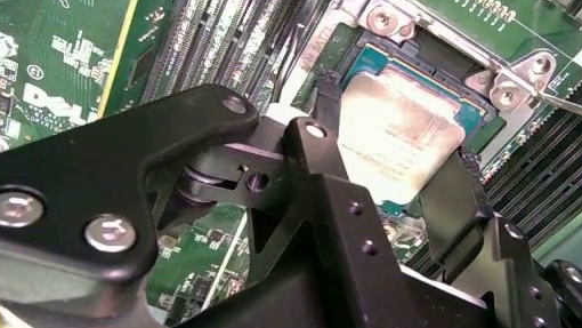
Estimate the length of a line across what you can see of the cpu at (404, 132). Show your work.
True size: about 4.3 cm
Opposite edges: (344, 82), (442, 164)
Size in pixels = sqrt((442 - 344)^2 + (164 - 82)^2) = 128 px
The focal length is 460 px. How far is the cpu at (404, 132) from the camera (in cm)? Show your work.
Depth = focal length * true size / size in pixels = 460 * 4.3 / 128 = 15.5 cm
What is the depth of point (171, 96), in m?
0.095
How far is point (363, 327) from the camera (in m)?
0.062
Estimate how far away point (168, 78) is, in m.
0.144
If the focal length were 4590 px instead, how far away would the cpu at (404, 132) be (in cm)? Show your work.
Depth = focal length * true size / size in pixels = 4590 * 4.3 / 128 = 154.2 cm
